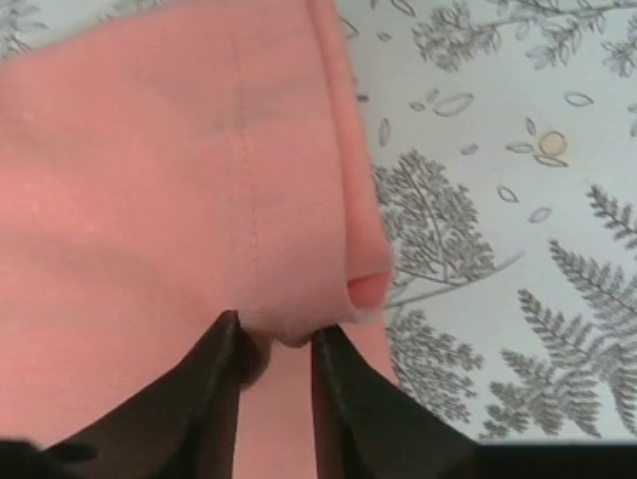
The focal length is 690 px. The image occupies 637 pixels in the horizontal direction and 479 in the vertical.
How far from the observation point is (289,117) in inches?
7.00

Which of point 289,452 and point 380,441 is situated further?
point 289,452

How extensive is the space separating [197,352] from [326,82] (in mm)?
89

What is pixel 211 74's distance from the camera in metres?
0.181

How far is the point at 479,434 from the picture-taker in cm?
23.1

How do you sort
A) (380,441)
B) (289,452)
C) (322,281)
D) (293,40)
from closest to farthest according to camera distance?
(380,441), (322,281), (293,40), (289,452)

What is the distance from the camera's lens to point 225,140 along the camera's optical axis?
0.180 m

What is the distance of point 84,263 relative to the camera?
18.8 cm

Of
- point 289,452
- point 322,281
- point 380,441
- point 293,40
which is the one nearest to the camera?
point 380,441

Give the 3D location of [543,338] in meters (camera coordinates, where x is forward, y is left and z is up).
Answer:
(0.221, -0.071, -0.032)

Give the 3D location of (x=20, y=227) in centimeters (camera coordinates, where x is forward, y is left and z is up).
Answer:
(18.5, 8.3, 0.3)

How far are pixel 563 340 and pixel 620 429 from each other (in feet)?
0.133

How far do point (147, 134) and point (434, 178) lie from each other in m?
0.083

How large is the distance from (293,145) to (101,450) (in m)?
0.112

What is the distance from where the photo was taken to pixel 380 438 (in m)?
0.082

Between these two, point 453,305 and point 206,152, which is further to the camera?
point 453,305

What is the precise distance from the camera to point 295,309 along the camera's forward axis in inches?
6.19

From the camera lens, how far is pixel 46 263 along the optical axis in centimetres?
18.8

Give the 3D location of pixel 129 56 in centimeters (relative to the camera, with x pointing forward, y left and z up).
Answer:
(18.1, 5.1, 4.9)

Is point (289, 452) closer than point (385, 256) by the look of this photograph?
No

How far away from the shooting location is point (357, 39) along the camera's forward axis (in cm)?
18.9

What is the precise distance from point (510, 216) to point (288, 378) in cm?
8.3

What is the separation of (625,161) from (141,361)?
15.4 cm
